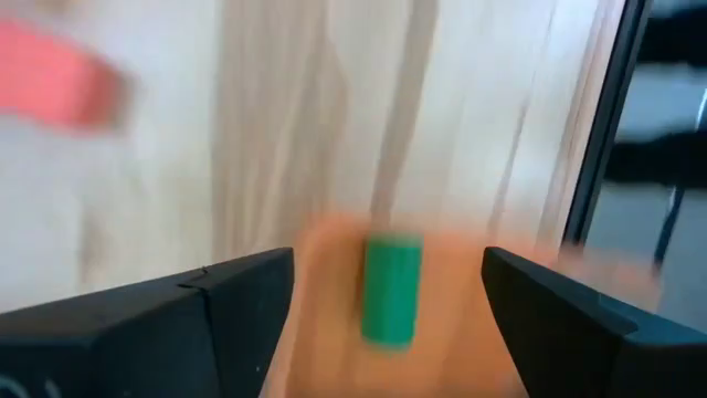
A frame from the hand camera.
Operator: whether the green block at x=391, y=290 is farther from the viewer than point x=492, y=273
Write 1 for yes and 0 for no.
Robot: 1
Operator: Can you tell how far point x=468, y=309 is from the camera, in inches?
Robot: 9.1 in
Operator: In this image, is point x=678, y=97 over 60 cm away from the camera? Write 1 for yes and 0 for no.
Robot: 0
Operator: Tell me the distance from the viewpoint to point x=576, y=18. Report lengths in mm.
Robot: 216 mm
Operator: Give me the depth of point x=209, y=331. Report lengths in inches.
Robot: 2.4 in
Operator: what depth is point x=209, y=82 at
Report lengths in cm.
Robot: 16.3 cm
